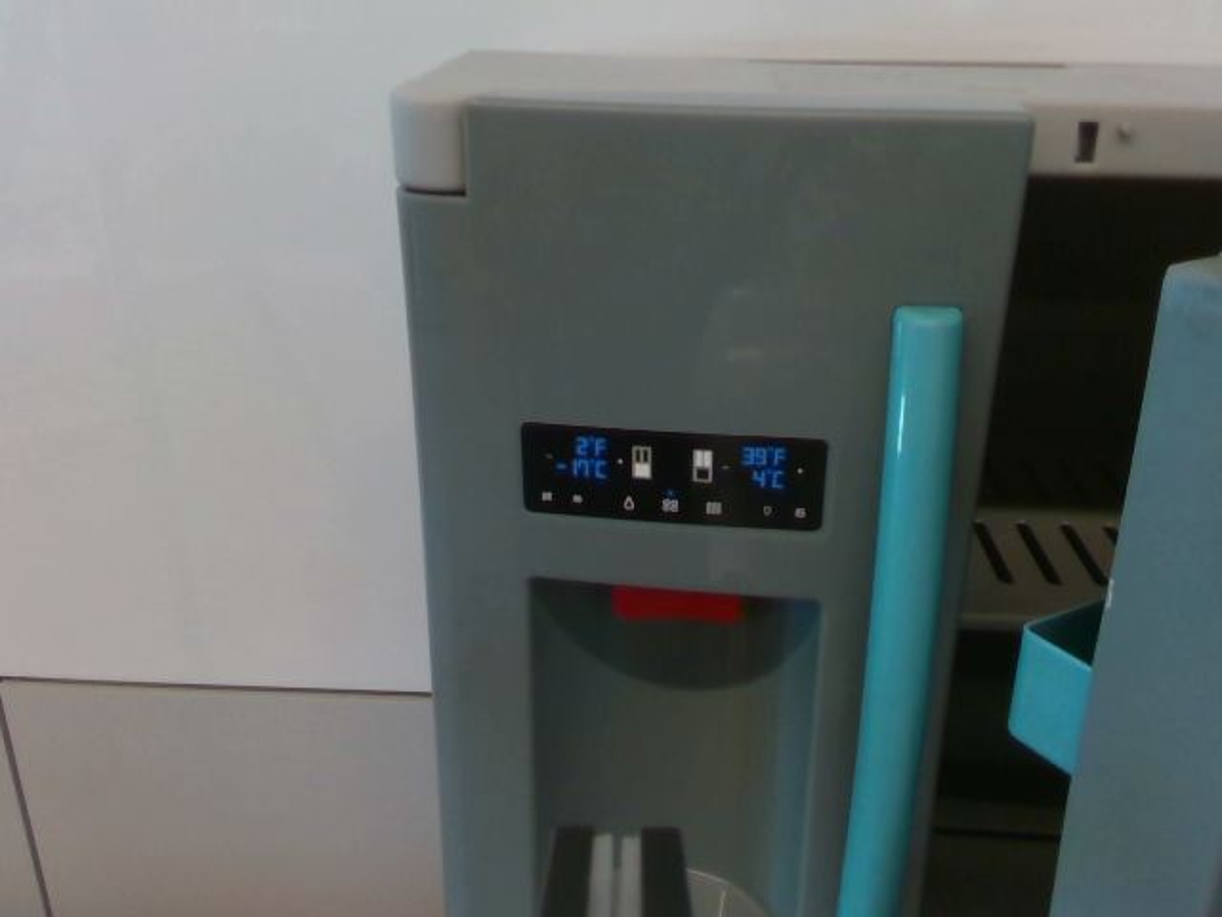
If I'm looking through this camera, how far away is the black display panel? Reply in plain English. It's about 13.5 inches away.
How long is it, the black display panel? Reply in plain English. Estimated 3.5 inches.
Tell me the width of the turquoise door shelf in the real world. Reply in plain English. 0.9 inches wide.
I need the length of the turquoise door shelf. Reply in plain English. Around 1.6 inches, longest side.
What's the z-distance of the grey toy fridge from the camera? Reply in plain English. That's 12.4 inches.
